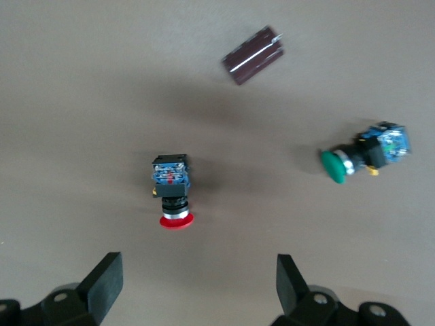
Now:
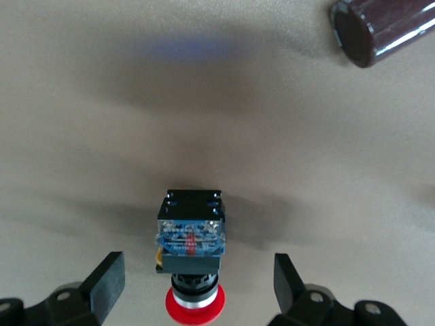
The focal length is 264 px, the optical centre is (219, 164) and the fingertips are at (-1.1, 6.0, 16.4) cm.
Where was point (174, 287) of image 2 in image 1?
[163, 208]
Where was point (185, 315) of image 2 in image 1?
[170, 224]
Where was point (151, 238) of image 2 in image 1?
[150, 186]
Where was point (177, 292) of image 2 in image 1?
[164, 210]
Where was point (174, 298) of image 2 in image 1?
[163, 215]
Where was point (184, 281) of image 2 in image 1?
[168, 201]
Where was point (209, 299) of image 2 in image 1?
[182, 214]
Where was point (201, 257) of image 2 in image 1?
[175, 185]
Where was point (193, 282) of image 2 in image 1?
[172, 202]
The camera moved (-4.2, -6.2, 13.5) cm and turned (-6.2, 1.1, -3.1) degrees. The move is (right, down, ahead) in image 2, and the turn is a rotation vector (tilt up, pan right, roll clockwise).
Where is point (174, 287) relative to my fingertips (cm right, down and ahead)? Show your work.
Match in image 1: (163, 208)
Lens distortion: small
Without the rotation = (163, 208) rotated by (6.2, -1.1, 3.1) degrees = (157, 176)
Parallax in y = 176 − 287 = -111 px
Pixels from centre = 176 − 164 = 12 px
Depth = (focal length × move down − pixels from centre × move ahead) / parallax = (264 × (-6.2) − 12 × 13.5) / (-111) = (-1636.8 − 162) / (-111) = -1798.8 / (-111) = 16.2 cm
Right of the camera ≈ -2.8 cm
Down from the camera ≈ 7.7 cm
Offset = (right, down, depth) − fingertips = (-2.8, 7.7, 16.2) − (-1.1, 6.0, 16.4) = (-1.7, 1.7, -0.2) cm
Would closing now pinch that exact spot? maybe
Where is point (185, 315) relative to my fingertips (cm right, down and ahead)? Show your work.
Match in image 1: (170, 224)
Lens distortion: small
Without the rotation = (170, 224) rotated by (6.2, -1.1, 3.1) degrees = (163, 192)
Parallax in y = 192 − 315 = -123 px
Pixels from centre = 192 − 164 = 28 px
Depth = (focal length × move down − pixels from centre × move ahead) / parallax = (264 × (-6.2) − 28 × 13.5) / (-123) = (-1636.8 − 378) / (-123) = -2014.8 / (-123) = 16.4 cm
Right of the camera = (x − centre x) × depth / focal length = (185 − 219) × 16.4 / 264 = -2.1 cm
Down from the camera = (y − centre y) × depth / focal length = (315 − 164) × 16.4 / 264 = 9.4 cm
Offset = (right, down, depth) − fingertips = (-2.1, 9.4, 16.4) − (-1.1, 6.0, 16.4) = (-1.0, 3.4, 0.0) cm
Would closing now pinch that exact spot? no
